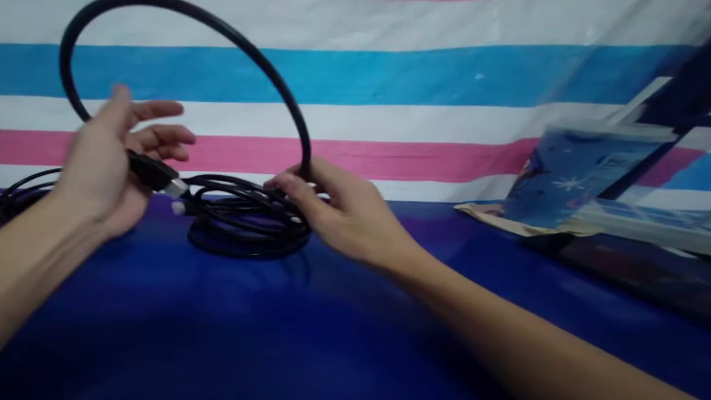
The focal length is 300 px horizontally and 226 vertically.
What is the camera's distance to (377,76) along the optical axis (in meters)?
0.43

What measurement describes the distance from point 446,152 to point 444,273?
34.4cm

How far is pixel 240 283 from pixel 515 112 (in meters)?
0.46

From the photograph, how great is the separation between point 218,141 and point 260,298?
0.38 meters

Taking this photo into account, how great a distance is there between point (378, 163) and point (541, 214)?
20.9 cm

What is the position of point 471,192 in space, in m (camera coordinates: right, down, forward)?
(0.175, -0.011, 0.608)

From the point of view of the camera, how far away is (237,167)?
0.52 metres

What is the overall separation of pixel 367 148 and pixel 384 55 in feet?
0.45

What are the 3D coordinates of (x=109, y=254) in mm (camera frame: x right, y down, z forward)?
(-271, 78, 271)

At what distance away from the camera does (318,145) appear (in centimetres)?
45.5

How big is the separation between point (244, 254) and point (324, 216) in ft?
0.49

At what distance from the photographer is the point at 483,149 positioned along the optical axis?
1.724 feet

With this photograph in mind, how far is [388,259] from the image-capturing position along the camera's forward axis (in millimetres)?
202

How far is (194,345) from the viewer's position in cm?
24.9

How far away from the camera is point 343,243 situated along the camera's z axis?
0.661ft

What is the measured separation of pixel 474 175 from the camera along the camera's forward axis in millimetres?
561

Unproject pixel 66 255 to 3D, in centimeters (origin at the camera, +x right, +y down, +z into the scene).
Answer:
(-14.9, 3.6, 11.8)

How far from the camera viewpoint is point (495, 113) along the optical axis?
50.9cm
